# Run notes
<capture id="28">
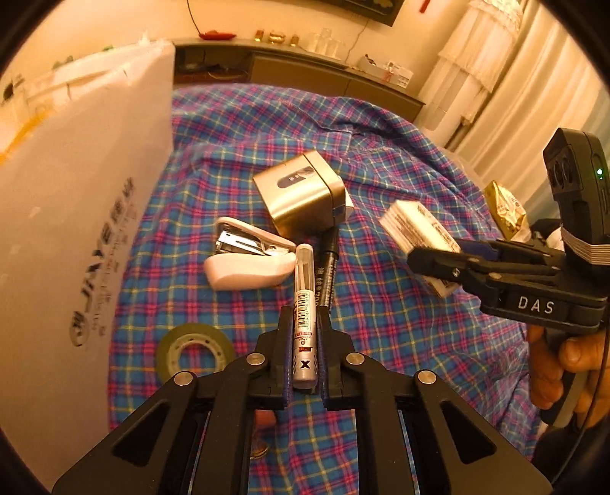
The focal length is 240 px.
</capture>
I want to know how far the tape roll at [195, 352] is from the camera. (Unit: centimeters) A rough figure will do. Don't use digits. twelve centimetres
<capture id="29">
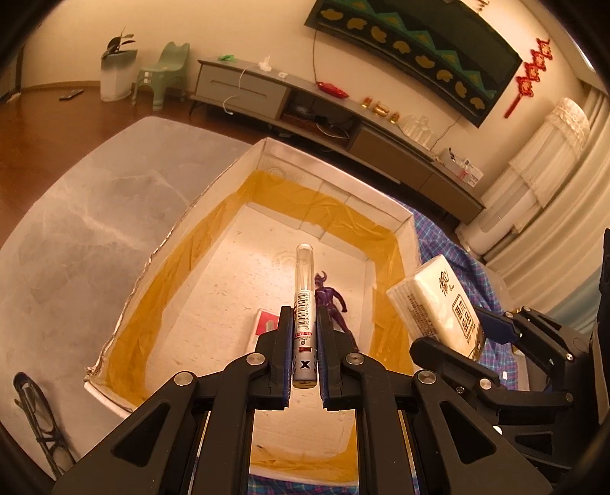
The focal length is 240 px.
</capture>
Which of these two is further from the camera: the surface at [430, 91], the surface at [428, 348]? the surface at [430, 91]
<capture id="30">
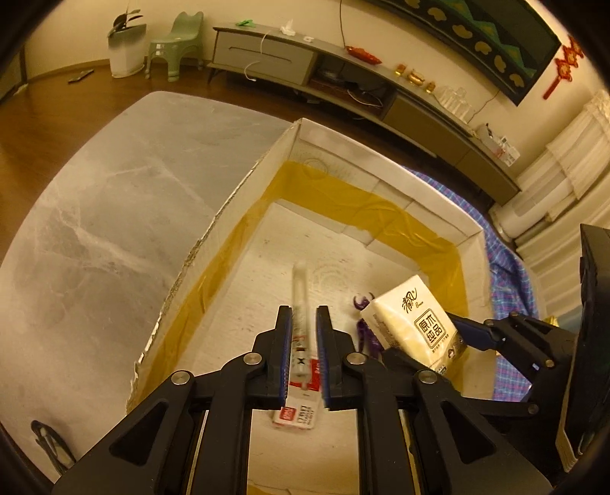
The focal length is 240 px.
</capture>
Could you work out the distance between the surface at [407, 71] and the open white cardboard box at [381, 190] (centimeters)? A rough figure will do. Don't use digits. one hundred fifty-six centimetres
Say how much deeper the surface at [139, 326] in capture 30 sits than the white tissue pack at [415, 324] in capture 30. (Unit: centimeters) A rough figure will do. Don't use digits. four centimetres
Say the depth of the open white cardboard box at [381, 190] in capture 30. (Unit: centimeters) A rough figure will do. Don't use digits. twenty-one centimetres
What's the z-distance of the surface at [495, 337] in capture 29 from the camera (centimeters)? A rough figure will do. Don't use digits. eleven centimetres
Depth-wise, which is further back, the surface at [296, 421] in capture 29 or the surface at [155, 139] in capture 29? the surface at [155, 139] in capture 29
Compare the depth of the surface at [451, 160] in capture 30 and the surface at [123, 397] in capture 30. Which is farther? the surface at [451, 160] in capture 30
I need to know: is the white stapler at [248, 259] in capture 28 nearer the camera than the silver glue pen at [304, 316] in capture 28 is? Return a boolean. false
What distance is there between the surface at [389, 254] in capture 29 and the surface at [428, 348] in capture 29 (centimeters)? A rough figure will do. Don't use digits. twenty-two centimetres
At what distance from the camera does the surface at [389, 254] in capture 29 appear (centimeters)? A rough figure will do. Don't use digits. thirty-one centimetres
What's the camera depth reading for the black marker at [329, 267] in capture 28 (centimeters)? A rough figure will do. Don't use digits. seventeen centimetres
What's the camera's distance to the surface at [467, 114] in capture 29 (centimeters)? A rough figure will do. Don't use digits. one hundred sixteen centimetres
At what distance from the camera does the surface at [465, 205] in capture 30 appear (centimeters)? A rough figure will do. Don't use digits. forty-two centimetres
